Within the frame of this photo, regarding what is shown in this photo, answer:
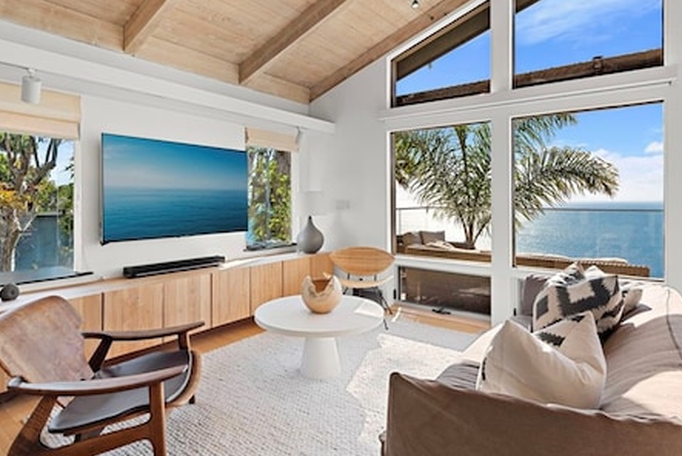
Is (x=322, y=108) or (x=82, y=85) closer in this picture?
(x=82, y=85)

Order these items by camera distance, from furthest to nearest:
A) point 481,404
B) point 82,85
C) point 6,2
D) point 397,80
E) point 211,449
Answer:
point 397,80 > point 82,85 > point 6,2 > point 211,449 > point 481,404

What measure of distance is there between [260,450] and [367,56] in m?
4.25

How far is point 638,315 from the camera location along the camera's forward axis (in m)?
2.19

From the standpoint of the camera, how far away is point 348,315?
3065 mm

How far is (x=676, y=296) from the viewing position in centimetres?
233

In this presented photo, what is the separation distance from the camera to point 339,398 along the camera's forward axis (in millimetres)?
2763

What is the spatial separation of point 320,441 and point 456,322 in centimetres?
258

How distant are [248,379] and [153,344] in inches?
39.1

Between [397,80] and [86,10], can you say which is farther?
[397,80]

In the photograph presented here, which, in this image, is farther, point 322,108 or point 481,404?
point 322,108

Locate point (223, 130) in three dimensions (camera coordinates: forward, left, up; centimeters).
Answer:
(442, 126, 105)

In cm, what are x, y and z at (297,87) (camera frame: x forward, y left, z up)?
(529, 56, 179)

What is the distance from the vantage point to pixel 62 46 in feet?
9.84

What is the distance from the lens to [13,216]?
117 inches

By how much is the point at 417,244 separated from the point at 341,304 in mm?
1942

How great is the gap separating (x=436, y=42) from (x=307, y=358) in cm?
363

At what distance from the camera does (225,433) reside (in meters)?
2.35

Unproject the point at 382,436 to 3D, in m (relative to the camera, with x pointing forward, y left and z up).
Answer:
(1.60, -0.14, -0.75)

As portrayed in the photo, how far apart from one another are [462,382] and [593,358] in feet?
2.04

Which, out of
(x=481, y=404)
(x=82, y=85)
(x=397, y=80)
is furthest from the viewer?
(x=397, y=80)

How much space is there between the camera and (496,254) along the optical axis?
14.5 feet

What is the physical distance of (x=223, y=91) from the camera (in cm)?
436
